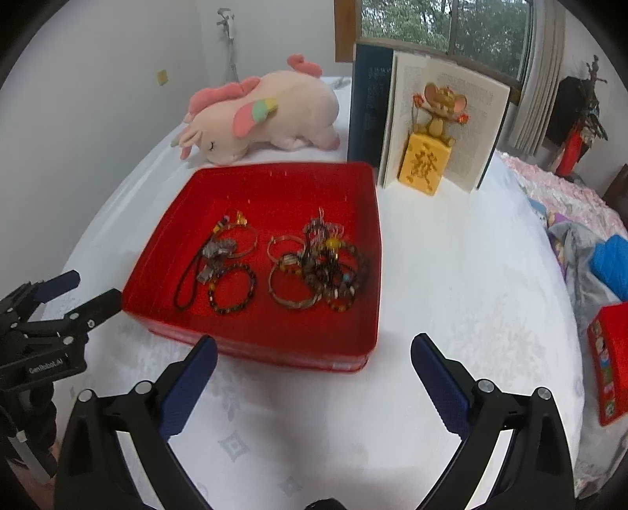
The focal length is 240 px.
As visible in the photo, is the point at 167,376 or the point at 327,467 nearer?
the point at 167,376

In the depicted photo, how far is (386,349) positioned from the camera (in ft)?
0.710

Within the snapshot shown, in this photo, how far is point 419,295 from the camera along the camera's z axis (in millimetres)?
245

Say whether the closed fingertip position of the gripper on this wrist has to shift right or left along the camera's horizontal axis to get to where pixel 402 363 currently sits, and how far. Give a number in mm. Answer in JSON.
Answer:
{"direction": "right", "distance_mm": 83}

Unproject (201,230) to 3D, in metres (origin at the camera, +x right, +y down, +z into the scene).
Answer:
(-0.163, -0.055, 0.323)

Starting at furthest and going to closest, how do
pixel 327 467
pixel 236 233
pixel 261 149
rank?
pixel 261 149
pixel 236 233
pixel 327 467

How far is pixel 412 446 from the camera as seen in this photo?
159mm

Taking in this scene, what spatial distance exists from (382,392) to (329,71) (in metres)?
1.864

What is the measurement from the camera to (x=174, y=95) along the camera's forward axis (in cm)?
105.3

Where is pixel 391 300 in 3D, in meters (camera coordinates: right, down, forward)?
(0.082, 0.035, 0.245)

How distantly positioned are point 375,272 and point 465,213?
9.23 inches

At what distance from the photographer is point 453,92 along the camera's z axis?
0.748ft

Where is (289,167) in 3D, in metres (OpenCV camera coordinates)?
(-0.032, -0.130, 0.294)

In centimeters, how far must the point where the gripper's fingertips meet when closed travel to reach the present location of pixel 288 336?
11.1

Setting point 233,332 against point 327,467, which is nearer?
point 327,467

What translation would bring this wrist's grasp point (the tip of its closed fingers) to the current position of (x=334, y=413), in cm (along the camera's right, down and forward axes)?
(1.7, 9.4, 5.7)

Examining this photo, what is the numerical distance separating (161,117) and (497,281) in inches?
65.95

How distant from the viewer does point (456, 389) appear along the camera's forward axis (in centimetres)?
6.5

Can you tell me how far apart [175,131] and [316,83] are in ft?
1.794

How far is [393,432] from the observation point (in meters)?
0.170

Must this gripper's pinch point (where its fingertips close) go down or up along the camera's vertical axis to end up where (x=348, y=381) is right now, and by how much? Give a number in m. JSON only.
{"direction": "down", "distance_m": 0.068}

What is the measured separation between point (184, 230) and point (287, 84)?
0.947 feet

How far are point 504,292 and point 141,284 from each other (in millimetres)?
437

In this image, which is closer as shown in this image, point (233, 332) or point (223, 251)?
point (233, 332)

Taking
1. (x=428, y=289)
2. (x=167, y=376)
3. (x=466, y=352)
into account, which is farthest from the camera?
(x=428, y=289)

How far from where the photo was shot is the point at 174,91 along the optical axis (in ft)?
3.378

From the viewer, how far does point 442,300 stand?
0.239m
